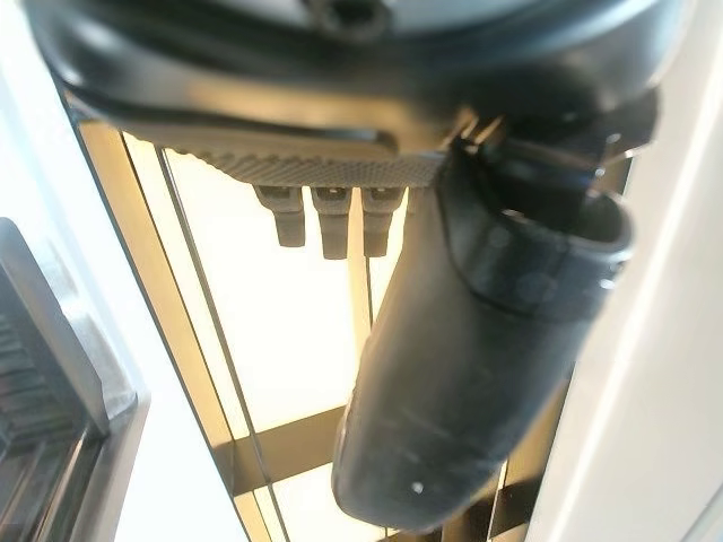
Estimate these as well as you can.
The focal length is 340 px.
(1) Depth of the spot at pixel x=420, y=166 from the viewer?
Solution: 73 mm
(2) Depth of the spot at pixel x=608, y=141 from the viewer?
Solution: 53 mm
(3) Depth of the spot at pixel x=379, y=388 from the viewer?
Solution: 69 mm
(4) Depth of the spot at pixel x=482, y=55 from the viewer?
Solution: 45 mm
